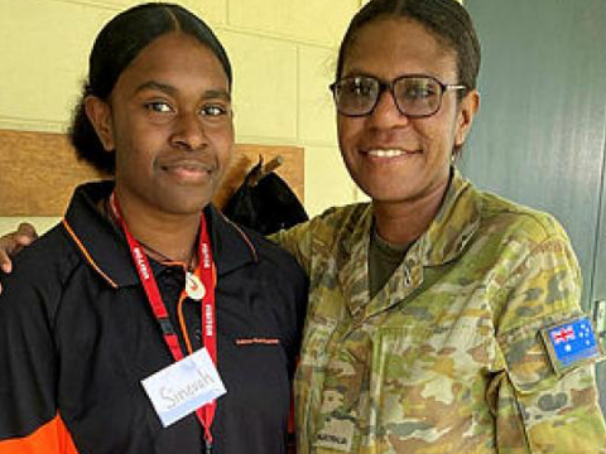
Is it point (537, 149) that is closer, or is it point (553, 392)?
point (553, 392)

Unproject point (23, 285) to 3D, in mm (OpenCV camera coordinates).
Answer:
(-415, 87, 801)

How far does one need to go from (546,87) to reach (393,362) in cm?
172

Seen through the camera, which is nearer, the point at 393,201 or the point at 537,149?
the point at 393,201

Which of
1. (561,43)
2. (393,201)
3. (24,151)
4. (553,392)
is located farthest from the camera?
(561,43)

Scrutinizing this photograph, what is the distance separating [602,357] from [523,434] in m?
0.17

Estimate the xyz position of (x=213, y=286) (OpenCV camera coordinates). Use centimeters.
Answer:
(-15, 10, 95)

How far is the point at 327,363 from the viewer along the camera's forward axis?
3.14 feet

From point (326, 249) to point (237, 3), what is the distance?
0.79m

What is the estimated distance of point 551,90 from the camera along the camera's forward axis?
87.3 inches

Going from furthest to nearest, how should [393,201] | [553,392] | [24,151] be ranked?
[24,151] → [393,201] → [553,392]

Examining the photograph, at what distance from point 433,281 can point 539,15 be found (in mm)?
1672

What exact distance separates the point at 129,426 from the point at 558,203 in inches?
81.5

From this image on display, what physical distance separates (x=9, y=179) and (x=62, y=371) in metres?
0.57

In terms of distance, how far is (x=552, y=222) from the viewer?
2.88 ft

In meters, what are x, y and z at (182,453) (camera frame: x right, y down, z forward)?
(-0.18, 0.34, 0.82)

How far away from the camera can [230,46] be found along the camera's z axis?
150 cm

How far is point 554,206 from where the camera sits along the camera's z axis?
2.34 meters

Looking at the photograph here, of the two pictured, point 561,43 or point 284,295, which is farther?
point 561,43

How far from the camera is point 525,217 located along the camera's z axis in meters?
0.88

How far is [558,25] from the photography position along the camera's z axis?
7.21 feet

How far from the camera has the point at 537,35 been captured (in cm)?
215

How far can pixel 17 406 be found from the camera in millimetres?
778
